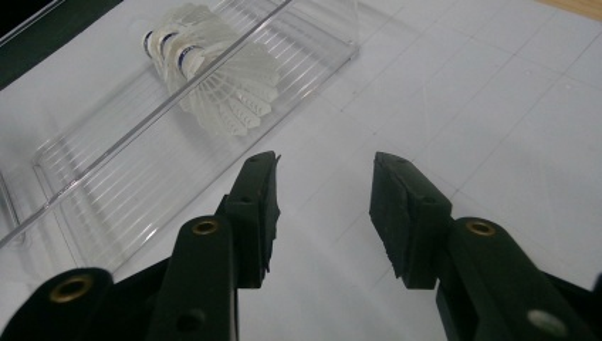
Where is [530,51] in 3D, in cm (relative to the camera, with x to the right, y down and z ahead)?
(15.1, -7.8, 20.1)

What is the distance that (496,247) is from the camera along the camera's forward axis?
0.064 metres

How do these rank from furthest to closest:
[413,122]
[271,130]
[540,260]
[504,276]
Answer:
[271,130] > [413,122] > [540,260] > [504,276]

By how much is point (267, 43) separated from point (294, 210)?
151 millimetres

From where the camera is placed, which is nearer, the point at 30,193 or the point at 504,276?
the point at 504,276

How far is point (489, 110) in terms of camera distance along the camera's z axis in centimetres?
19.0

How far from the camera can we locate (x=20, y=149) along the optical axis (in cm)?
27.6

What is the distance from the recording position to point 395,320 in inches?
6.04

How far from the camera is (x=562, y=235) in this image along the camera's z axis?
0.153m

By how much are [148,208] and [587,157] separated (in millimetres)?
268

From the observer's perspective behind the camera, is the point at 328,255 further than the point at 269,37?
No

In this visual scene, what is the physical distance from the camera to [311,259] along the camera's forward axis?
0.176 m

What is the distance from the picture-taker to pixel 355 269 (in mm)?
168

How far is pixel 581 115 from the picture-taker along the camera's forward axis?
0.176 metres

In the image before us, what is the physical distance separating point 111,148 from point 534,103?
29.2cm

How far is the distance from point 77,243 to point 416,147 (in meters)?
0.241

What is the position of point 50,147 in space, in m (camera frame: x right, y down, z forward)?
(-0.219, -0.020, 0.268)

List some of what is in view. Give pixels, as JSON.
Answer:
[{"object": "white feather shuttlecock", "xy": [213, 78]}, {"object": "clear plastic tray", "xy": [85, 206]}]
